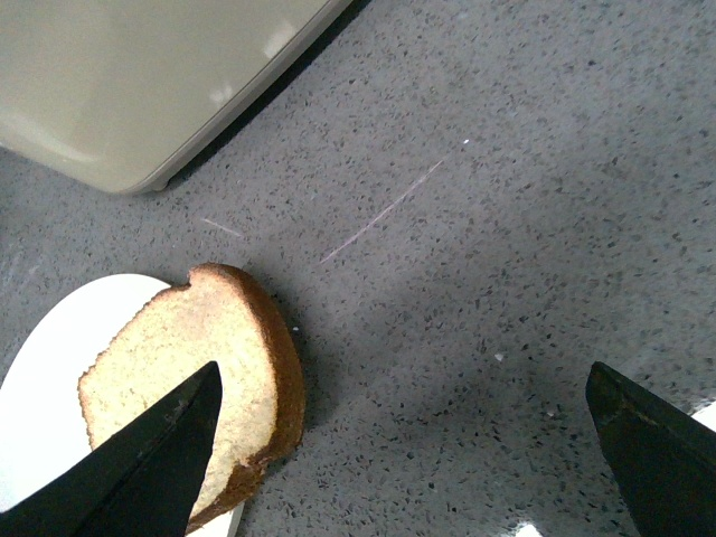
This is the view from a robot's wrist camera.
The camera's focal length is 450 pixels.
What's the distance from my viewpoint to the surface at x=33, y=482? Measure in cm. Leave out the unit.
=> 25.1
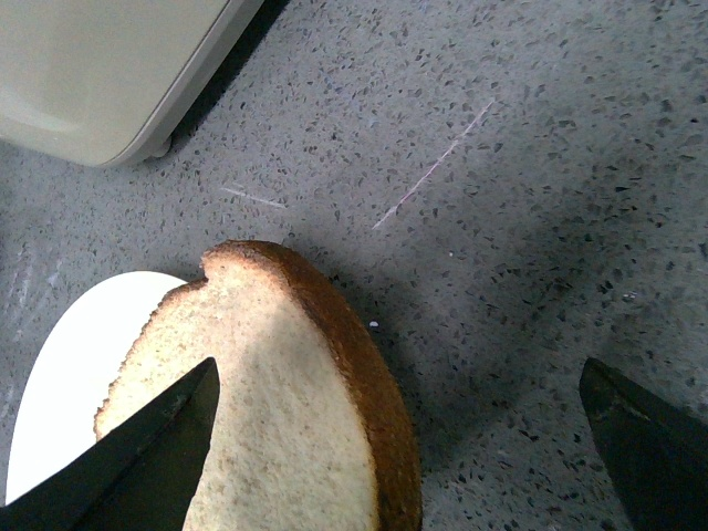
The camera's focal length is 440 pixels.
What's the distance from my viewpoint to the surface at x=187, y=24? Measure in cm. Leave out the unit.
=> 15.4
